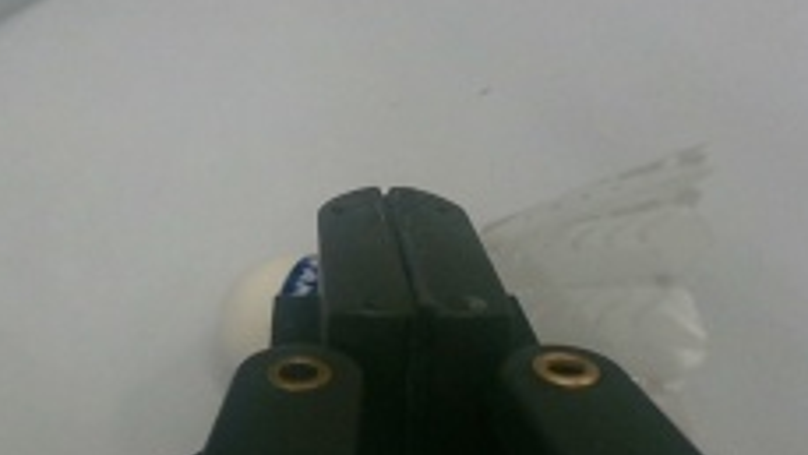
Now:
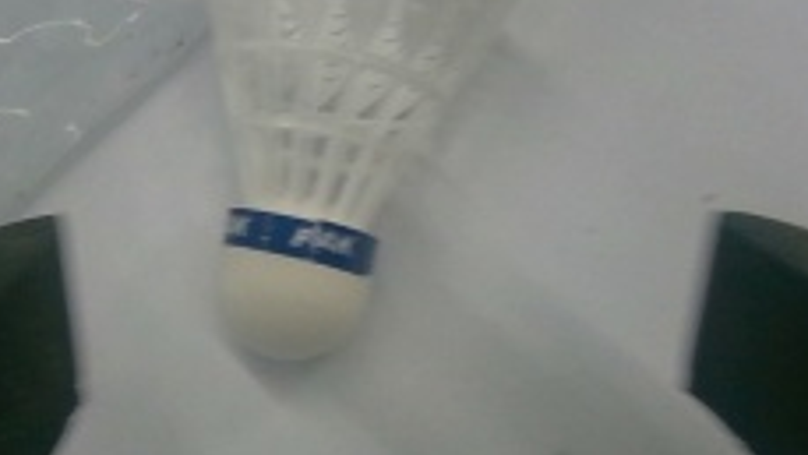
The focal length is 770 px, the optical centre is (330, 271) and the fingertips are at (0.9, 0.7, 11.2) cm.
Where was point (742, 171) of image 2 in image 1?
[513, 75]
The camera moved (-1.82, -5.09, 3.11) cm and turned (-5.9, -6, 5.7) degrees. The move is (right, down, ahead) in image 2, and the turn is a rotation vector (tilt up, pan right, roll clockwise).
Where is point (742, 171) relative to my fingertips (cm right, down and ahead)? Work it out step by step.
In image 1: (513, 75)
Lens distortion: small
Corrected for the turn = (513, 75) rotated by (5.9, 6, -5.7) degrees = (582, -42)
Disparity in y = -42 − 171 = -213 px
Pixels from centre = -42 − 271 = -313 px
Depth = (focal length × move down − pixels from centre × move ahead) ÷ disparity = (770 × (-5.09) − (-313) × 3.11) ÷ (-213) = (-3919.3 − (-973.43)) ÷ (-213) = -2945.87 ÷ (-213) = 13.8 cm
Right of the camera = (x − centre x) × depth ÷ focal length = (742 − 330) × 13.8 ÷ 770 = 7.4 cm
Down from the camera = (y − centre y) × depth ÷ focal length = (171 − 271) × 13.8 ÷ 770 = -1.8 cm
Offset = (right, down, depth) − fingertips = (7.4, -1.8, 13.8) − (0.9, 0.7, 11.2) = (6.5, -2.5, 2.6) cm
Between the fingers? no
